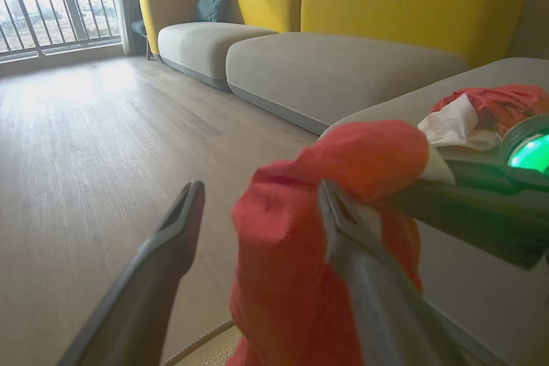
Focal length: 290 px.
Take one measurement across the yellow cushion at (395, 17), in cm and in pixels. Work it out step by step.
Actual span ≈ 110.5 cm
Edges: (301, 17), (518, 17)
Apparent span = 518 - 301 = 217 px
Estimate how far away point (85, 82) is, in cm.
225.8
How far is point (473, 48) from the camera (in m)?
1.14
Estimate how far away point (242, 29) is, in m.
1.85
